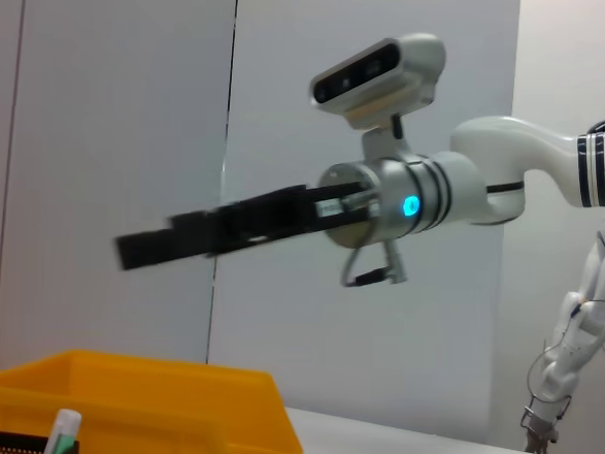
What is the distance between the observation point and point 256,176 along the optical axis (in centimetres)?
93.2

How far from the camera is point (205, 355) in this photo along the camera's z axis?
3.073ft

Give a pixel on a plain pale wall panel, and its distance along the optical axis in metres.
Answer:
(101, 159), 0.678 metres

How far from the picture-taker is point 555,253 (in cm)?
233.1

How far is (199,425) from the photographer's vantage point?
39.8cm

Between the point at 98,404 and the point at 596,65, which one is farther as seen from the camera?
the point at 596,65

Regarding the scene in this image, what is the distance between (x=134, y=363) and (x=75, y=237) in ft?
0.56

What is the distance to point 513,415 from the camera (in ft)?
7.68

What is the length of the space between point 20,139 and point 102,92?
0.13 metres

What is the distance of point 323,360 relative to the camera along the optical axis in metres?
0.90

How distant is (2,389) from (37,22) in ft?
1.12

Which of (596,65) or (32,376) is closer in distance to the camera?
(32,376)

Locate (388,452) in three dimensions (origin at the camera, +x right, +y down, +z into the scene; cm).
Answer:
(9.7, 25.6, 71.9)

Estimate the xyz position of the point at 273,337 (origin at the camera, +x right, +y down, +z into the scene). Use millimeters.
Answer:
(-42, 162, 916)

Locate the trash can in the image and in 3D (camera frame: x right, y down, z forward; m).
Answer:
[132, 408], at (-0.110, 0.118, 0.410)

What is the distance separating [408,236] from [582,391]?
1.71m

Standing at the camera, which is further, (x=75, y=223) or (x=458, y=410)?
(x=458, y=410)

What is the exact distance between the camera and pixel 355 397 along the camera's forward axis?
34.68 inches

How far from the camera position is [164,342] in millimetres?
821
